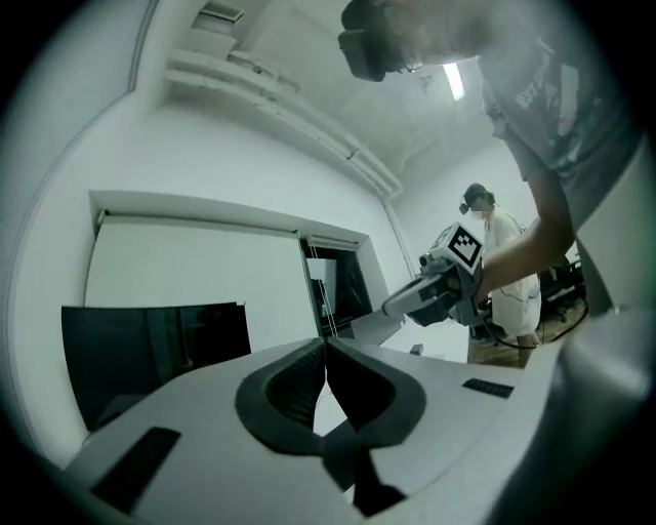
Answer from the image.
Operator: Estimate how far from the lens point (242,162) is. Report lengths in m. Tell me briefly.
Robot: Seen from the camera, point (242,162) lies at a depth of 0.919 m.
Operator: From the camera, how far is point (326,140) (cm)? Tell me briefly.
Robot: Seen from the camera, point (326,140) lies at a depth of 144.5 cm.
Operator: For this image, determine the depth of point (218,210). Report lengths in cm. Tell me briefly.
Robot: From the viewpoint of this photo, point (218,210) is 76.0 cm away.
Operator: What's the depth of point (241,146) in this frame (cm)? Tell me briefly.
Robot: Relative to the camera, point (241,146) sits at a depth of 97.4 cm.
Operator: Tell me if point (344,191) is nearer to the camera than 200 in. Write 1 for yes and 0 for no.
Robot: 1
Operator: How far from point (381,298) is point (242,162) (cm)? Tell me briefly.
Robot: A straight line from point (242,162) to point (381,298) would be 171.7 cm long.
